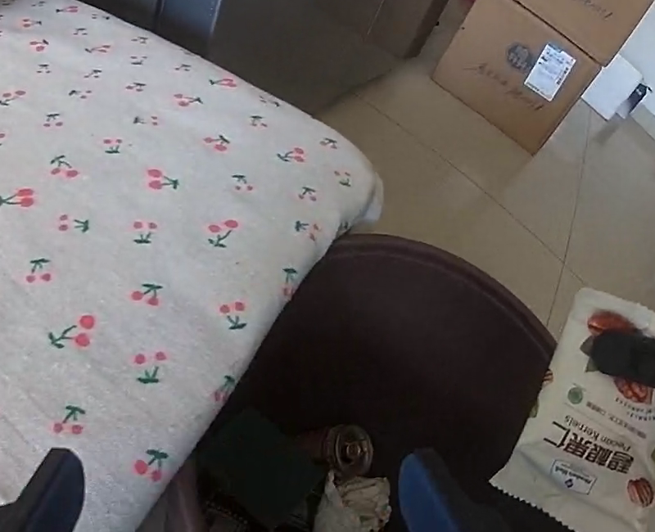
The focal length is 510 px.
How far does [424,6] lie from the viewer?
93.6 centimetres

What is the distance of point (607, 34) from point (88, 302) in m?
1.199

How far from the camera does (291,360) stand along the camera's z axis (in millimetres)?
371

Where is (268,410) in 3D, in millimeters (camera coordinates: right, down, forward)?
(-51, 126, 426)

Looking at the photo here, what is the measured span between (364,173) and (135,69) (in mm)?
152

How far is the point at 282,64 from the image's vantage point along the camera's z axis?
22.80 inches

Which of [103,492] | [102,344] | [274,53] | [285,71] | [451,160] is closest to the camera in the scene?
[103,492]

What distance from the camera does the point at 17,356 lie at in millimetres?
144

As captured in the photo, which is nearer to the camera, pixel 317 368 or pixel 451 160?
pixel 317 368

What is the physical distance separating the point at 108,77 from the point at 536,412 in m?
0.285

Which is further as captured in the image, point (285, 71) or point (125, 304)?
point (285, 71)

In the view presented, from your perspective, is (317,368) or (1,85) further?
(317,368)

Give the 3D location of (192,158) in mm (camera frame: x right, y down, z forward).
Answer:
(-65, -54, 238)

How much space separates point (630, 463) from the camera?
16.7 centimetres

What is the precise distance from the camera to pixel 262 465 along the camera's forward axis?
371mm

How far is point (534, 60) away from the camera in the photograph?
1.044 meters

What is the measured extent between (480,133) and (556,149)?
1.120ft

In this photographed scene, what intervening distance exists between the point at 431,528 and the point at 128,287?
139 mm

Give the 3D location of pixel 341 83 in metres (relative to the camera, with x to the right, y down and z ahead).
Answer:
(0.031, -0.308, 0.813)

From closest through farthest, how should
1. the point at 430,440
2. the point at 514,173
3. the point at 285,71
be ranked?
the point at 430,440, the point at 285,71, the point at 514,173

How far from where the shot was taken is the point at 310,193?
248mm

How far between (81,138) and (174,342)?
0.124 metres

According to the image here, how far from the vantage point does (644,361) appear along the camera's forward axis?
16.9 cm
